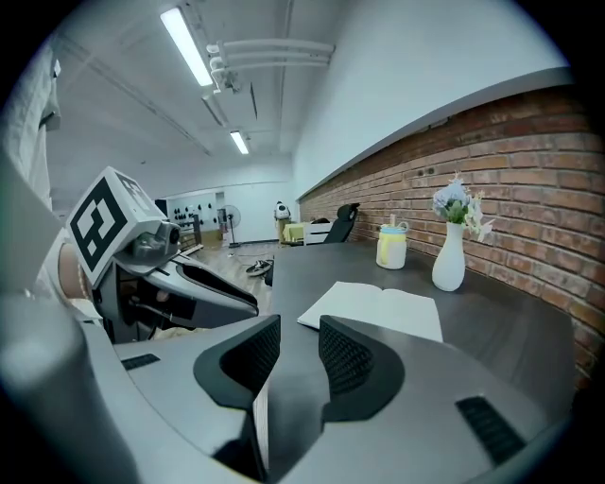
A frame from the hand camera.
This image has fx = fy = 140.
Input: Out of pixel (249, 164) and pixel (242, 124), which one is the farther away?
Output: Pixel (249, 164)
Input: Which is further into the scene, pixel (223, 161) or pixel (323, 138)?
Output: Pixel (223, 161)
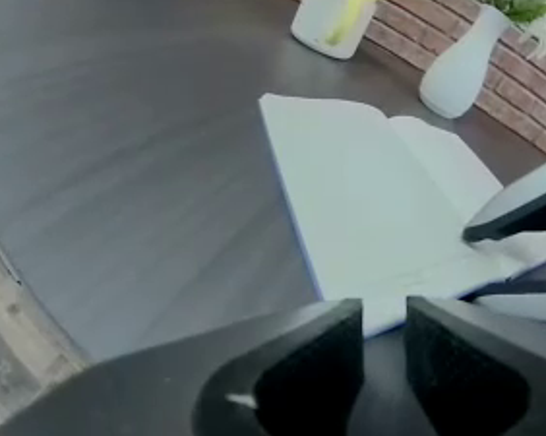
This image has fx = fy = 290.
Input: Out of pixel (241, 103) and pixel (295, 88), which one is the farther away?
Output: Pixel (295, 88)
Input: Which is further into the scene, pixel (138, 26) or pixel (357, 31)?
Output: Pixel (357, 31)
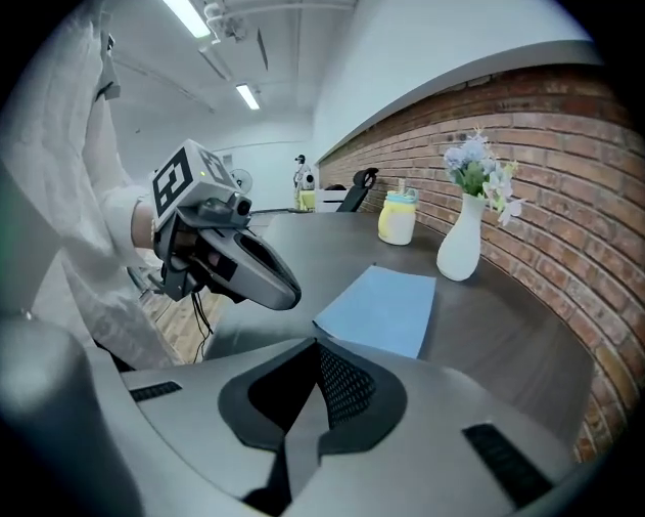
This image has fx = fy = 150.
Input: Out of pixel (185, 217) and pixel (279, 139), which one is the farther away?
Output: Pixel (279, 139)
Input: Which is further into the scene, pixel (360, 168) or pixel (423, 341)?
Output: Pixel (360, 168)
